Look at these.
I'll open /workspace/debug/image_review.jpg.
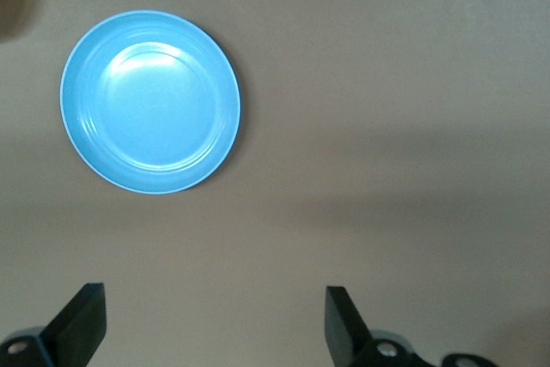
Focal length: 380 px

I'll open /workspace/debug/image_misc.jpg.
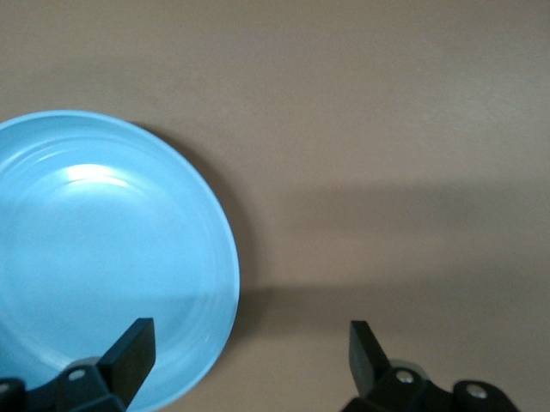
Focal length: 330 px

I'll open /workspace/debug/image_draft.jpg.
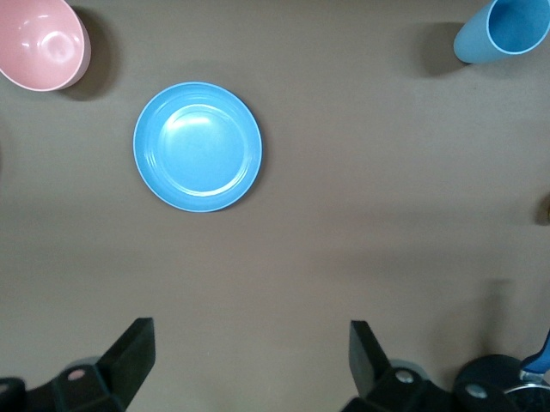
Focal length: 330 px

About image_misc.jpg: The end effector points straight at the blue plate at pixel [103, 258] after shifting 11 centimeters left and 2 centimeters up.
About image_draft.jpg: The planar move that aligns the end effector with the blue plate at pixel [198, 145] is 11 centimeters left and 12 centimeters up.
